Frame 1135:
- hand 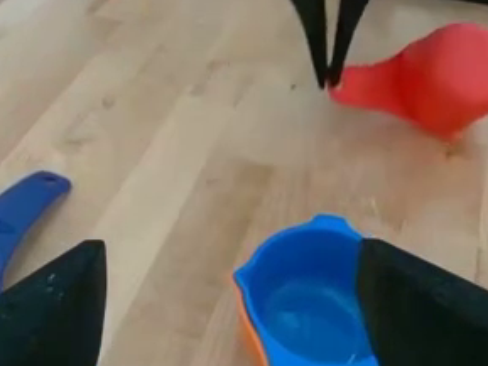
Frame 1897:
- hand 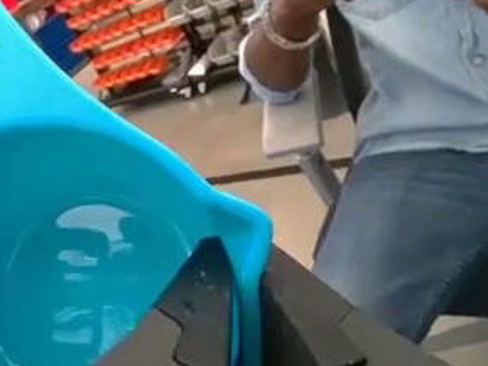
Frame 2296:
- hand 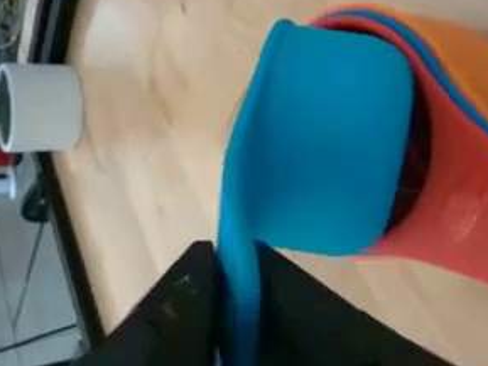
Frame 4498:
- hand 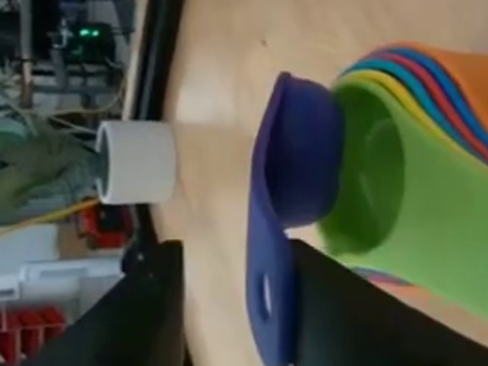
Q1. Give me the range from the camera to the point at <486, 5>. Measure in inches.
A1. Roughly 8.9 inches.

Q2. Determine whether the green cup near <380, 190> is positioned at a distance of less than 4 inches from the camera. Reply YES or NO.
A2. NO.

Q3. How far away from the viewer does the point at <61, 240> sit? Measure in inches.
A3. Roughly 197.8 inches.

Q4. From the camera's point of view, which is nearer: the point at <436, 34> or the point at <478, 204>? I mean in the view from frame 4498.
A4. The point at <478, 204>.

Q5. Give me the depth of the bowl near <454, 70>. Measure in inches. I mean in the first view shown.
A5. Roughly 14.9 inches.

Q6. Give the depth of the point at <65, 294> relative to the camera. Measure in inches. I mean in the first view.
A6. Roughly 3.1 inches.

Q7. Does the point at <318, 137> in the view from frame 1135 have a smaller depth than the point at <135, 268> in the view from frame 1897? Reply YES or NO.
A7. NO.

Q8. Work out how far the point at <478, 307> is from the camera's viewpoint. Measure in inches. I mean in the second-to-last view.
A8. Roughly 8.6 inches.

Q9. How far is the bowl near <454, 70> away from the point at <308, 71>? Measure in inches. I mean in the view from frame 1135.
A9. Roughly 5.3 inches.

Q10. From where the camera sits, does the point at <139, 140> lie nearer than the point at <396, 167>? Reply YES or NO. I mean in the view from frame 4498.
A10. NO.

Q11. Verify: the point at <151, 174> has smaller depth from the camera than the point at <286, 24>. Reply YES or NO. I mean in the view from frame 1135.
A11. YES.

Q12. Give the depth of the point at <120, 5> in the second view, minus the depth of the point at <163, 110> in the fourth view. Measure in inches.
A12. 113.6 inches.

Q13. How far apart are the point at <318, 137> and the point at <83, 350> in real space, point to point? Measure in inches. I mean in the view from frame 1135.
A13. Roughly 14.0 inches.

